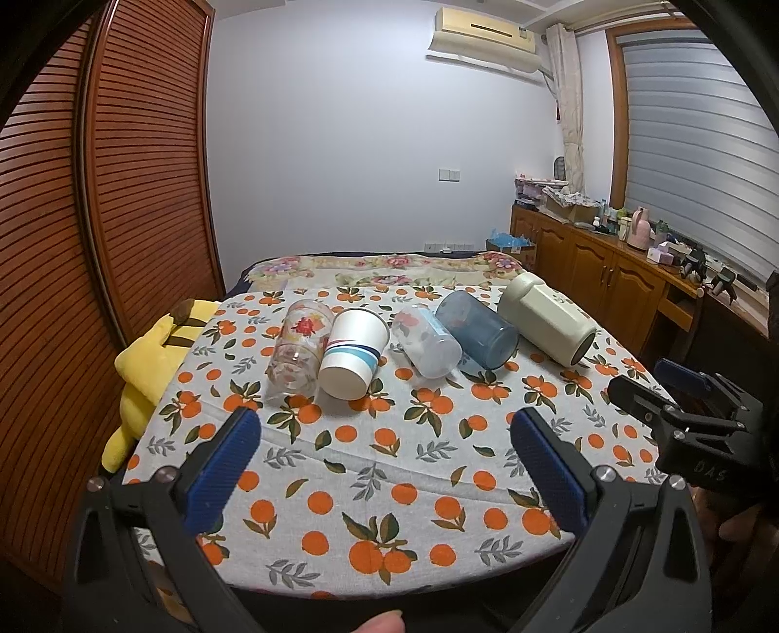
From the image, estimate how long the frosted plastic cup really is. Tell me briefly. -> 0.097 m, roughly.
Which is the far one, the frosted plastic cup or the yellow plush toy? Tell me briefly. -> The yellow plush toy, it's more distant.
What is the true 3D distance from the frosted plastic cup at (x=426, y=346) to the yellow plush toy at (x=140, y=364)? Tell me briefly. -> Roughly 0.519 m.
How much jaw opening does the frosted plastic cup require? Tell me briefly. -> The frosted plastic cup: about 0.056 m.
